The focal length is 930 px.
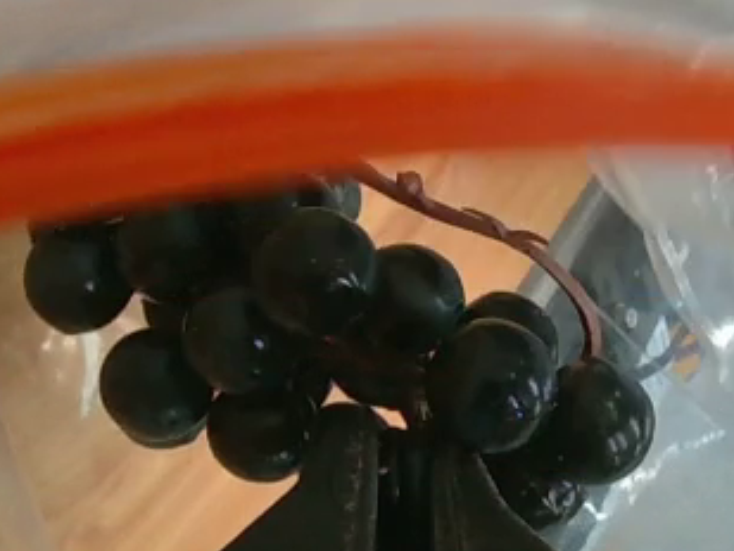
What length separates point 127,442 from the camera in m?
0.224

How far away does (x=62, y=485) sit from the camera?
21.1 cm

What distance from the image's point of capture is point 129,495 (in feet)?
0.738

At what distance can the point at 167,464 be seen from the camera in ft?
0.766

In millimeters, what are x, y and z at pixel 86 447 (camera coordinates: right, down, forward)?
(-65, 40, 215)

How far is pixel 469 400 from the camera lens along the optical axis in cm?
12.2

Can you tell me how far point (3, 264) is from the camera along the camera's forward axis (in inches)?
7.86

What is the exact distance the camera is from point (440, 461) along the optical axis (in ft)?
0.393

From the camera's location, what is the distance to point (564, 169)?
1.281ft

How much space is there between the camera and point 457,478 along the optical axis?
114mm
